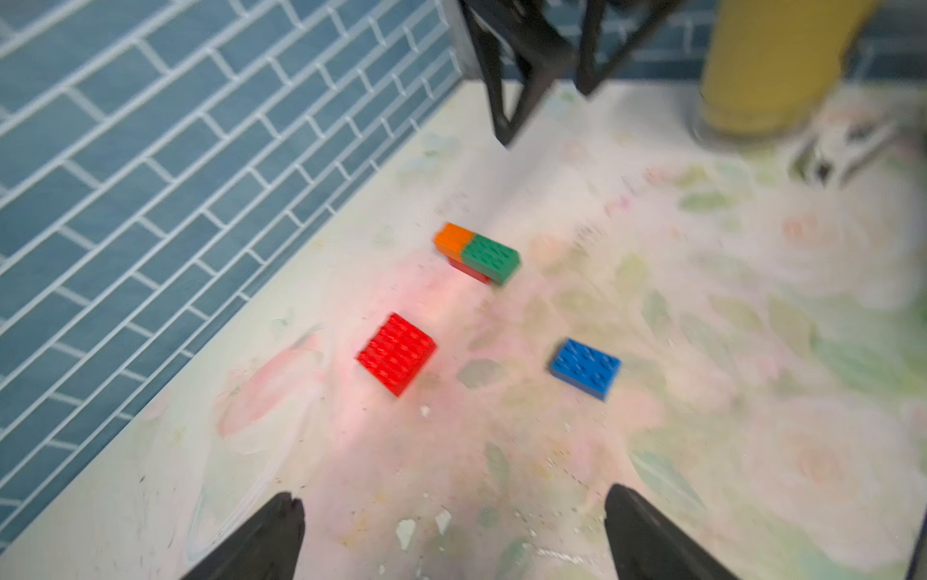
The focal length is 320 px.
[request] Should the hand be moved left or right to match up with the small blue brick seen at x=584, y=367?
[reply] right
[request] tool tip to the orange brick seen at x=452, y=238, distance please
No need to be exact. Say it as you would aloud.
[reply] thirty-one centimetres
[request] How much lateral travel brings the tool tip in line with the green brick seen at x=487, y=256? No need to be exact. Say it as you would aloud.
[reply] right four centimetres
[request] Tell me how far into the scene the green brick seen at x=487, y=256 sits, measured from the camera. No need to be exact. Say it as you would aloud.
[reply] thirty-five centimetres
